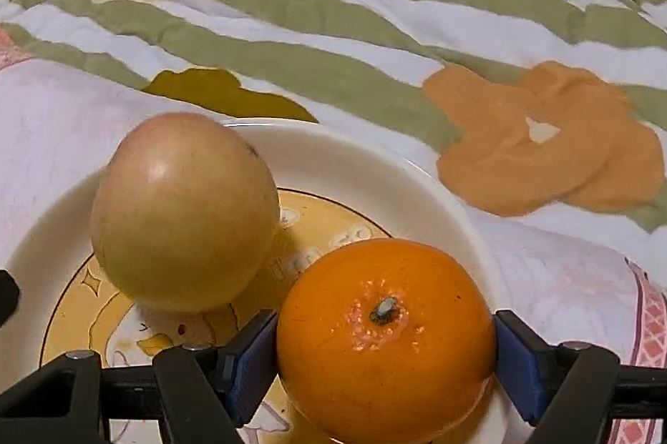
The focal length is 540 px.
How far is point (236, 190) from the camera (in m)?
0.17
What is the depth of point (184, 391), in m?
0.08
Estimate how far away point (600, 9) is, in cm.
66.1
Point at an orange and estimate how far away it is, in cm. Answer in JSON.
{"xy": [388, 349], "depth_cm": 11.4}
